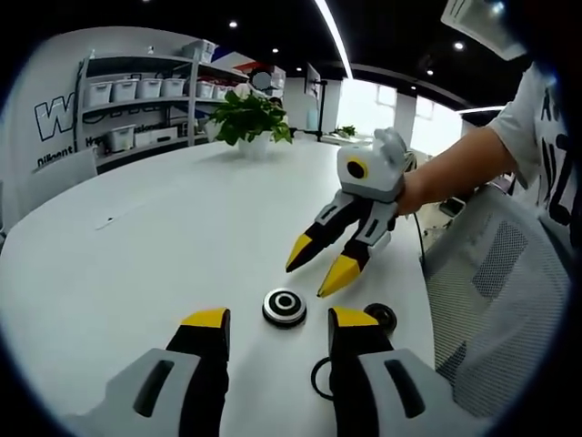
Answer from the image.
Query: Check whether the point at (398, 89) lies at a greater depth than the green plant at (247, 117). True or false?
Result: True
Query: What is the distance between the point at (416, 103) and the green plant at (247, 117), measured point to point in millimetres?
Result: About 5640 mm
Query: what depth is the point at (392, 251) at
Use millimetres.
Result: About 298 mm
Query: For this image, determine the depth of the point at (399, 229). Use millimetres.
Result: About 368 mm
